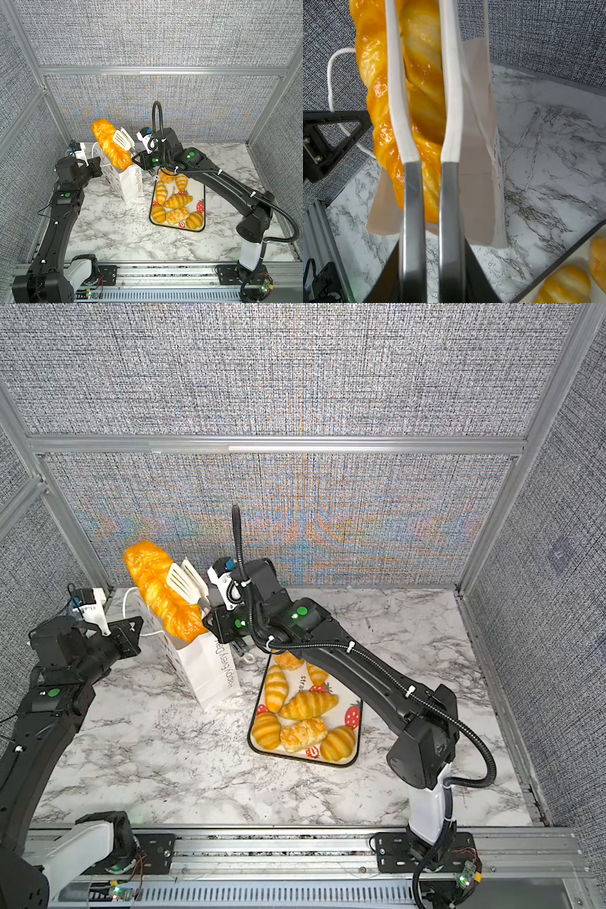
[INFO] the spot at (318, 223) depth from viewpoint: 501mm.
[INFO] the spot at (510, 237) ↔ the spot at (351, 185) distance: 486mm.
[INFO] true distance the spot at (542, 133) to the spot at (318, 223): 693mm.
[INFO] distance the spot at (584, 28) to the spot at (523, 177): 322mm.
